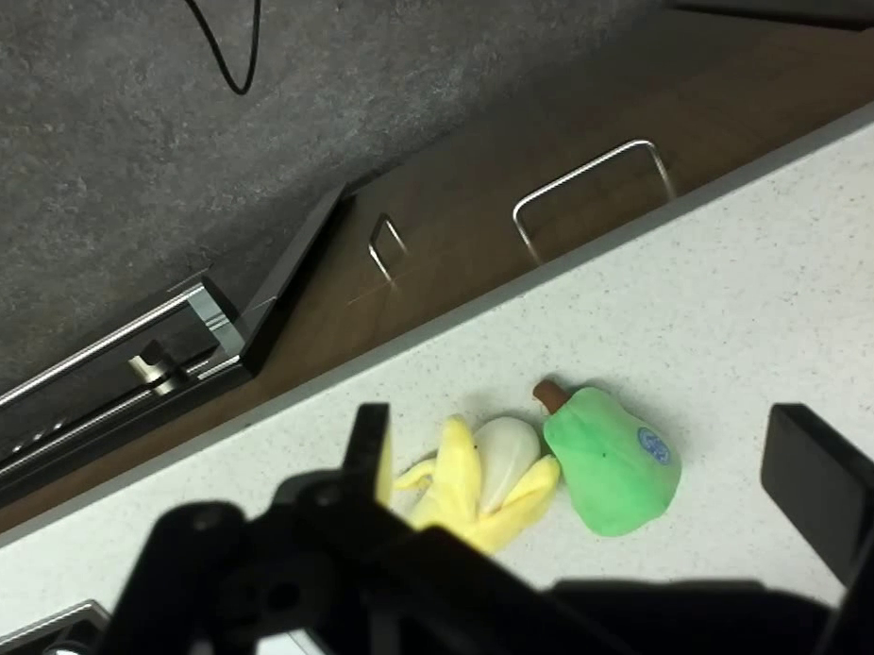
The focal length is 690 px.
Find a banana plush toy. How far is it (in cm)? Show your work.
Position in the image: (457, 472)
Edges: (438, 448), (532, 525)
Span in the image = √((532 - 438)² + (525 - 448)²) = 122 px
Real span ≈ 7.4 cm
Distance = focal length × real span / span in the image = 690 × 7.4 / 122 = 41.9 cm
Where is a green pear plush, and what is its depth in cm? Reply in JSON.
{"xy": [610, 467], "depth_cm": 38.3}
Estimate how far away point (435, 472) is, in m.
0.408
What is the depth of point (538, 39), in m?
1.149
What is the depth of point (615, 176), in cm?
51.3
